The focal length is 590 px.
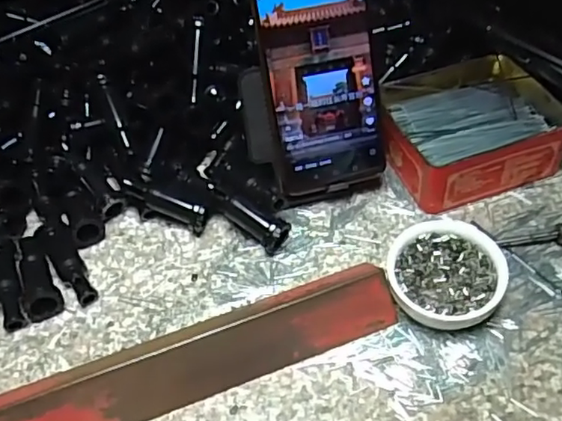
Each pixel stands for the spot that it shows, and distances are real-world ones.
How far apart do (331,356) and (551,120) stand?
0.25m

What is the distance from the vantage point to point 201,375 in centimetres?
34.4

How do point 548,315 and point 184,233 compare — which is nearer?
point 548,315

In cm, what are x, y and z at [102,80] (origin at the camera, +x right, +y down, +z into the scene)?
(-13.4, -9.8, 44.5)

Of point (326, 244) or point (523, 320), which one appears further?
point (326, 244)

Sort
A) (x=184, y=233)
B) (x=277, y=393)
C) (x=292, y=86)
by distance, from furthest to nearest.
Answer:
(x=184, y=233), (x=292, y=86), (x=277, y=393)

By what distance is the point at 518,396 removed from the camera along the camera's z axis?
332mm

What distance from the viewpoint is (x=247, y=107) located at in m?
0.40

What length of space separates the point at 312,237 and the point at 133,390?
0.16 metres

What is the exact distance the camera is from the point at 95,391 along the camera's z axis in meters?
0.33

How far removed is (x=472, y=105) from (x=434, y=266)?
0.506 feet

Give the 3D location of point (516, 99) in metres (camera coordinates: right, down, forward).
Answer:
(0.190, -0.089, 0.466)

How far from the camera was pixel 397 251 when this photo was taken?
37.8 centimetres

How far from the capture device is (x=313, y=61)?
1.273ft

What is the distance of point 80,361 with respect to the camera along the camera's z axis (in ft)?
1.22

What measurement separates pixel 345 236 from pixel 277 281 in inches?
2.38

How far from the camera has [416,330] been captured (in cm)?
36.3

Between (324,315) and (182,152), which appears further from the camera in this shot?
(182,152)

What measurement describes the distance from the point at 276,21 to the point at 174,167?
0.14 m

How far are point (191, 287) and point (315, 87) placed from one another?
159 millimetres

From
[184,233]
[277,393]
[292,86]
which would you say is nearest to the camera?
[277,393]

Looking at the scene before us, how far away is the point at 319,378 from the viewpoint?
1.149 feet

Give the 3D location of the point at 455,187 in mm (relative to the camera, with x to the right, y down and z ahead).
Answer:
(123, -16, 410)
